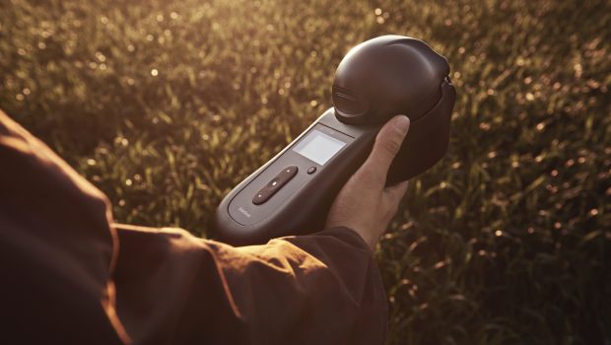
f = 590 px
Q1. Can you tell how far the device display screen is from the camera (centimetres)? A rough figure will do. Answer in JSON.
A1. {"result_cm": 55}

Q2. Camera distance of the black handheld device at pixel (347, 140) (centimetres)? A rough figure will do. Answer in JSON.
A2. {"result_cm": 54}

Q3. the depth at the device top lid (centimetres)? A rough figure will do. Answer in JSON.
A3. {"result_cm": 53}

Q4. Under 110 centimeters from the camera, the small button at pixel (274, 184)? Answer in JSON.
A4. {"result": true}

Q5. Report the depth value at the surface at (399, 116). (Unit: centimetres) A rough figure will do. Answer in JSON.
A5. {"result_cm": 53}

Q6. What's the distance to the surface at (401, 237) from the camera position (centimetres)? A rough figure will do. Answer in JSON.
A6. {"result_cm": 73}

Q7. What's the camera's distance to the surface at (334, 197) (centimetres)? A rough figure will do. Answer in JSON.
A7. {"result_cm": 52}

